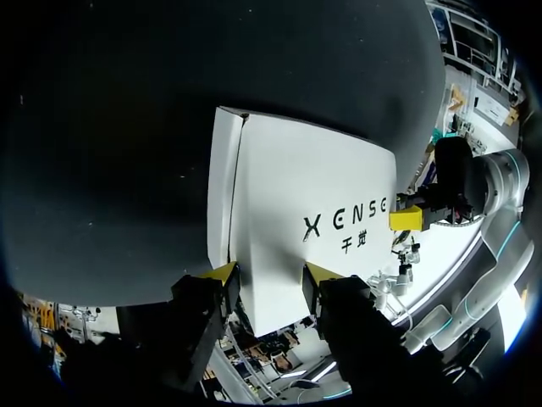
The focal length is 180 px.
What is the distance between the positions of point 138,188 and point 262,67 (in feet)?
0.380

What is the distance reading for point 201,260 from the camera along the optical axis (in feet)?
0.559

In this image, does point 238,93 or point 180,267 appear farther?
point 180,267

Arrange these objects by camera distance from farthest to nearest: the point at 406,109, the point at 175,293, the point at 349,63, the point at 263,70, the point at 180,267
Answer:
the point at 406,109 > the point at 180,267 > the point at 349,63 > the point at 263,70 > the point at 175,293

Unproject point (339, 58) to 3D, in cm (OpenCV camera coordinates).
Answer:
(5.9, -12.4, 11.4)

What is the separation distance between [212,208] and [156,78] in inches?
3.73

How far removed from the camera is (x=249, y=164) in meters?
0.089

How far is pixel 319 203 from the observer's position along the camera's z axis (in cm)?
12.0

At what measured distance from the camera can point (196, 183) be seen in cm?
12.1

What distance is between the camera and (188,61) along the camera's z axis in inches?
2.77

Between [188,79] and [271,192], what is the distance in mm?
84

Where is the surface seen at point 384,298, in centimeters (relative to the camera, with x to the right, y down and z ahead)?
(86.3, 76.3, 103.2)

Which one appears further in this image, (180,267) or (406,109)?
(406,109)

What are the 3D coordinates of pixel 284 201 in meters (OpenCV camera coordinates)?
(0.007, 0.001, 0.104)

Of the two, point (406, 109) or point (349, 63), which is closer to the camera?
point (349, 63)

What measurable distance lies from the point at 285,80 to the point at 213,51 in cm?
5.6

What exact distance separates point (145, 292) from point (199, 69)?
0.227 metres

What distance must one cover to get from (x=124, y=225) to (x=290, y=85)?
16.5 centimetres

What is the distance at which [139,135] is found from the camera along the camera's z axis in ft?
0.261

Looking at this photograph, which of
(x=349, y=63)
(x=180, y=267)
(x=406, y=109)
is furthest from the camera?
(x=406, y=109)

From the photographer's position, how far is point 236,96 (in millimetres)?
100

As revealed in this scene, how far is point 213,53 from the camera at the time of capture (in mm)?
75

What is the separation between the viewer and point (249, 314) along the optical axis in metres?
0.113
